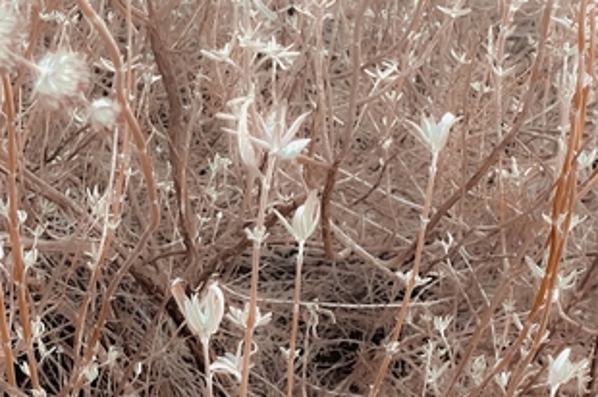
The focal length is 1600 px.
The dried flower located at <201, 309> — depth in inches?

approximately 19.3 inches

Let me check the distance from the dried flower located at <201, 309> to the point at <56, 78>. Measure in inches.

approximately 3.8 inches

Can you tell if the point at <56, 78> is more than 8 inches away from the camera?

yes

